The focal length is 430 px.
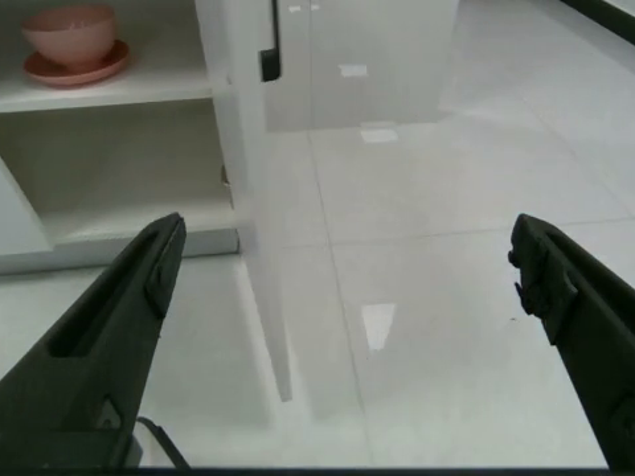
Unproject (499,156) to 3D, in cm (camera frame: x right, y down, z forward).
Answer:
(51.6, -23.2, 122.0)

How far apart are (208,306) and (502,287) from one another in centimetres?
61.4

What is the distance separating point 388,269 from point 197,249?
16.74 inches

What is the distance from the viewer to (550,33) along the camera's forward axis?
1818 millimetres

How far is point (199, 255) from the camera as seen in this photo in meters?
0.974

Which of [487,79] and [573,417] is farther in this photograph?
[487,79]

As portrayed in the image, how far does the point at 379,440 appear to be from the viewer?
2.258 ft

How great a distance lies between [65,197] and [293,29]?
715 mm

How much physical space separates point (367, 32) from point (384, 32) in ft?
0.161

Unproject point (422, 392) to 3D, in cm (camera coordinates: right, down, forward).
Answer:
(18.1, 26.9, 74.5)

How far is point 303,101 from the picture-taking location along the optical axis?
4.233 feet

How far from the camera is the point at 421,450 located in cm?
67.7

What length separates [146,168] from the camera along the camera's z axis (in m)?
0.988

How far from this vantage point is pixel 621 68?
1.589m

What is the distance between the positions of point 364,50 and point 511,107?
1.777 ft

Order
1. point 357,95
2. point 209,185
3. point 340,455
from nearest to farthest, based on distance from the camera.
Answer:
point 340,455 < point 209,185 < point 357,95

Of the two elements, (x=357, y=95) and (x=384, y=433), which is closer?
(x=384, y=433)

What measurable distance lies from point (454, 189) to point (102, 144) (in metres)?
0.895

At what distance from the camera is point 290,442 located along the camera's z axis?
0.690m

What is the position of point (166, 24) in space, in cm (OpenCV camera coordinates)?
(-31.0, -43.6, 87.4)

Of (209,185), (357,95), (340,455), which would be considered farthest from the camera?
(357,95)

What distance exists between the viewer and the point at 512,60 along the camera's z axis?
1.645 metres

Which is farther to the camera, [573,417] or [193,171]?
[193,171]
